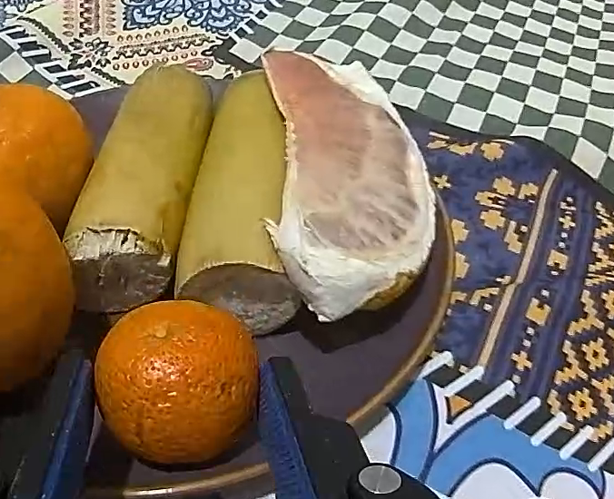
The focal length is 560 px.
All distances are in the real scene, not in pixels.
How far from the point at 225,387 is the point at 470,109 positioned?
180 mm

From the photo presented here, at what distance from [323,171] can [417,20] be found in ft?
0.542

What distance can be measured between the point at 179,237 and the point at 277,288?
36 mm

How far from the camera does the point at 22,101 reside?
0.526 feet

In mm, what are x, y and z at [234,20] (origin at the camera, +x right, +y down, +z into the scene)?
(-35, -124, 287)

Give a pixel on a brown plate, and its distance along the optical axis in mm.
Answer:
[395,363], 140 mm

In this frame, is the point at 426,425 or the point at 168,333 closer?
the point at 168,333

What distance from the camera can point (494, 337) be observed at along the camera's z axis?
6.25 inches

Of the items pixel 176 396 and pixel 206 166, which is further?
pixel 206 166

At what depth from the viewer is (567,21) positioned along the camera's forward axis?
286 millimetres

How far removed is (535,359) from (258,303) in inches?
3.31

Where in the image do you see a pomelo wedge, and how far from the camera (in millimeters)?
[355,200], 155 millimeters

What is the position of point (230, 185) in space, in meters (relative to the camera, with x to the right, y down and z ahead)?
(-0.022, -0.019, 0.162)

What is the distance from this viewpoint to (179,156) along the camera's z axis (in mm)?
179

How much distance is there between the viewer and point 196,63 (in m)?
0.266

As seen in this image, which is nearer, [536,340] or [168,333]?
[168,333]

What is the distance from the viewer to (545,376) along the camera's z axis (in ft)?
0.500

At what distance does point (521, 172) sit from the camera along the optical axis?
0.695 feet

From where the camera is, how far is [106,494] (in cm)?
10.9

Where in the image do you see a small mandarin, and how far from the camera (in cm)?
(176, 380), 10.4 cm
